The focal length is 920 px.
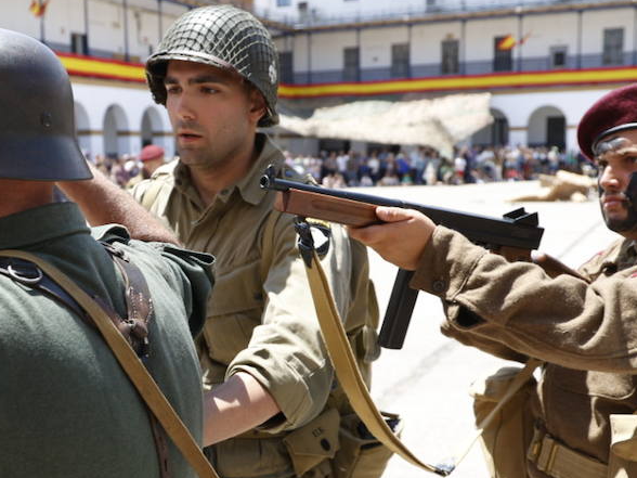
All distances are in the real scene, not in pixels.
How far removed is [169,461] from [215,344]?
1008 mm

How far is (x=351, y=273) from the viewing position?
8.04 ft

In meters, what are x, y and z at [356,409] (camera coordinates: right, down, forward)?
(0.08, 0.38, 2.06)

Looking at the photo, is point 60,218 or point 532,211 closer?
point 60,218

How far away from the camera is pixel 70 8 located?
3557cm

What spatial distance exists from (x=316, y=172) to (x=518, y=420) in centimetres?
3417

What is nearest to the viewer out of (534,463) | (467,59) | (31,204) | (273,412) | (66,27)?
(31,204)

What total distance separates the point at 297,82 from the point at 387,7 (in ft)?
18.8

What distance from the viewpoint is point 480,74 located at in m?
44.4

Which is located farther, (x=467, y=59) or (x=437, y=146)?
(x=467, y=59)

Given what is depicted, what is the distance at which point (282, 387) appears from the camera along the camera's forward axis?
6.37 feet

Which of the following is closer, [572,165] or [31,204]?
[31,204]

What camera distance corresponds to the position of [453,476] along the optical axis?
17.1 ft

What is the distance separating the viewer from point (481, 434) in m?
2.41

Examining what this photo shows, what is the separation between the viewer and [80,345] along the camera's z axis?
127 cm

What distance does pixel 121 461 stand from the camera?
1.31m

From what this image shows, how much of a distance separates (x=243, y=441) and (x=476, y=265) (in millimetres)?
785

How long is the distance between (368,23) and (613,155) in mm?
45384

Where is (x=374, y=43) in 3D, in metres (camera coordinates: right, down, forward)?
(2.67, -9.71, 47.32)

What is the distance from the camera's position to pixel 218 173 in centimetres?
253

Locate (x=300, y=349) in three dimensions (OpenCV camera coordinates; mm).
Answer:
(-41, 245, 2028)

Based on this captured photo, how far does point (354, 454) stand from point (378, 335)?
36cm

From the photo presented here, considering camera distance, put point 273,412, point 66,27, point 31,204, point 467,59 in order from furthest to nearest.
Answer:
1. point 467,59
2. point 66,27
3. point 273,412
4. point 31,204
